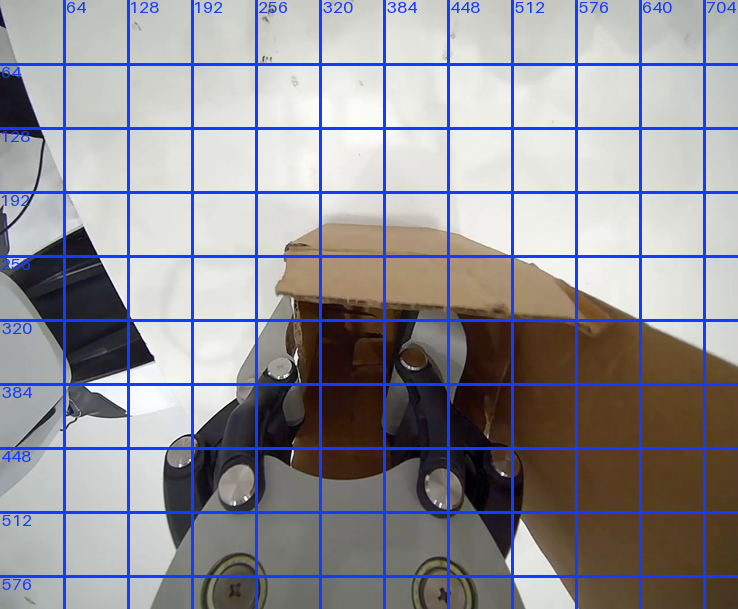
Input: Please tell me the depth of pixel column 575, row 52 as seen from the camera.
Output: It's roughly 4.9 inches from the lens.
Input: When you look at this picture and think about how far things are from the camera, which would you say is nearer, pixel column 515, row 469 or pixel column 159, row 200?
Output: Pixel column 515, row 469.
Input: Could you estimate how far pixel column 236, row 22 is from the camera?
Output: The depth is 5.3 inches.
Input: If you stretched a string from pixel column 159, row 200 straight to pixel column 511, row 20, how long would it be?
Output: Straight line: 8.6 inches.
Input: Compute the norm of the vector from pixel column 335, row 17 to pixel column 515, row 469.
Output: 7.9 inches or so.
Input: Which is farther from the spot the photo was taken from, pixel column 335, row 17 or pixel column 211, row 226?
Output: The farther one is pixel column 211, row 226.
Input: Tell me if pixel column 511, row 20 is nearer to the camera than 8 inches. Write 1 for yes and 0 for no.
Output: 1
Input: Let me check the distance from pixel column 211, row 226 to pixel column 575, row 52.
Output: Roughly 8.8 inches in a straight line.
